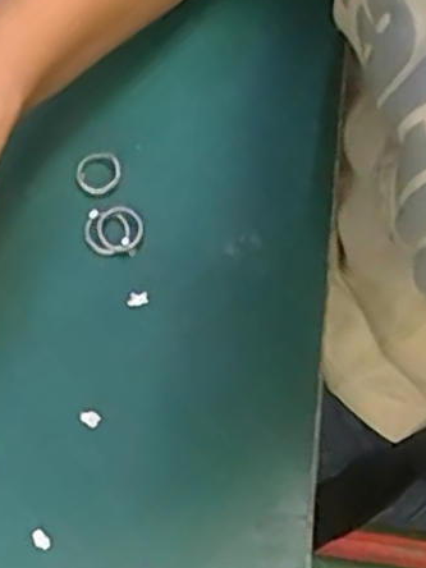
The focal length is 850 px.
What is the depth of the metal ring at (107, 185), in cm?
39.7
